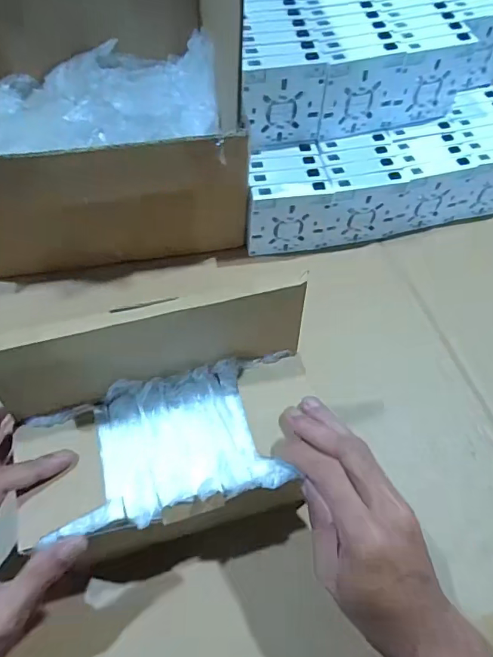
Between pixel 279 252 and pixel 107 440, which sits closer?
pixel 107 440

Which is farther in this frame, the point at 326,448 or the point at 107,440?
the point at 107,440

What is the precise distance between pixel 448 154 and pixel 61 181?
41.3 cm

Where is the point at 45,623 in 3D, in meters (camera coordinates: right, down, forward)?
(-0.148, 0.217, 0.340)

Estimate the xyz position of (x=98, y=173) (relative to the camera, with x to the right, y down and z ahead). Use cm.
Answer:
(-13.7, -14.3, 42.8)

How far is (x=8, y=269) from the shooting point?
19.81 inches

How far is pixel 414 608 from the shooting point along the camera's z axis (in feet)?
0.891

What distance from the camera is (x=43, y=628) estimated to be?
13.34 inches

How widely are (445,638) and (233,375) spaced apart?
20.6 centimetres

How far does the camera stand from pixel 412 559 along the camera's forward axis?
0.275 m

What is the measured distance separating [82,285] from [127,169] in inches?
6.14

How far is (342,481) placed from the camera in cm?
28.4

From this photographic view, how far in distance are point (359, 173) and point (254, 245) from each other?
0.447 feet

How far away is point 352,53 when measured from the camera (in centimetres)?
46.3

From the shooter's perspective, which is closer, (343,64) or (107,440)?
(107,440)

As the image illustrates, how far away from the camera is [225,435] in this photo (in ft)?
1.060

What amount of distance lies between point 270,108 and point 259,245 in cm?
14.3

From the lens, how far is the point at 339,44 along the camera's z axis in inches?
18.58

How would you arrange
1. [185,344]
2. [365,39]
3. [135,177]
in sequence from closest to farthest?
[185,344], [135,177], [365,39]

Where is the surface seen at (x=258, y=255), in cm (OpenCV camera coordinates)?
(1.4, -8.6, 54.2)

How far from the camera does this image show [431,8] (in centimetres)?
51.7

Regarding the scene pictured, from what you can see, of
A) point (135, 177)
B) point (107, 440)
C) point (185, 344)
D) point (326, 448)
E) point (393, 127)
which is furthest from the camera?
point (393, 127)

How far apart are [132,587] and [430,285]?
1.379ft
